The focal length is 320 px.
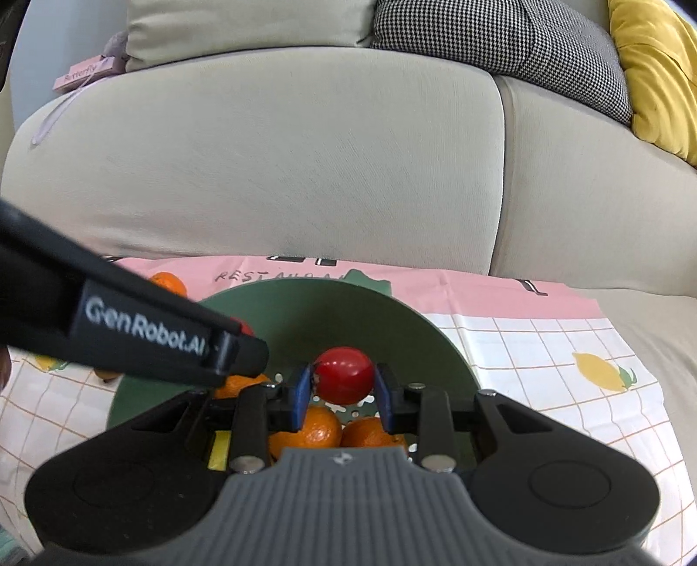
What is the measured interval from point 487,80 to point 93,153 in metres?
0.607

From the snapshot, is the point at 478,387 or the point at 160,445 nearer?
the point at 160,445

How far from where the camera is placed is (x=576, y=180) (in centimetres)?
37.4

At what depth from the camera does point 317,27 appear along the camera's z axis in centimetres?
35.6

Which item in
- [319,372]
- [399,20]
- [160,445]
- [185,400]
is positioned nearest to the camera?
[160,445]

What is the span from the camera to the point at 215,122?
0.363 meters

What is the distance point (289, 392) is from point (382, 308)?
109 millimetres

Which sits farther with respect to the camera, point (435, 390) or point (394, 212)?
point (394, 212)

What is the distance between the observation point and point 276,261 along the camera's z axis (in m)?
0.378

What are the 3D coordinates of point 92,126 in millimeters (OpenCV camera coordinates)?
(-403, -267, 356)

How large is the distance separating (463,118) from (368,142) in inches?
5.30

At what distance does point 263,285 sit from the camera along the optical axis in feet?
0.674

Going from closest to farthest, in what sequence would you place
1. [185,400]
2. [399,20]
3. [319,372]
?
[185,400]
[319,372]
[399,20]

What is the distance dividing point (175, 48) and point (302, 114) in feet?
0.854

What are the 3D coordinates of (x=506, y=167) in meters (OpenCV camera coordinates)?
(0.222, -0.169, 0.381)

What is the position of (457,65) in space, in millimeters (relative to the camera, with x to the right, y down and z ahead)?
(167, -330, 369)

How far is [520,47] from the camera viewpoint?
0.327 metres

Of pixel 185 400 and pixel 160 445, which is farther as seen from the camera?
pixel 185 400

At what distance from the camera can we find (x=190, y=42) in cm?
34.6

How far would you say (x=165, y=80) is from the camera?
0.351 m

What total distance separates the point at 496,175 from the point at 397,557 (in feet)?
1.455

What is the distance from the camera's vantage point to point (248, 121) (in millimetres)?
364

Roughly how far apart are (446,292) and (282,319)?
0.197m
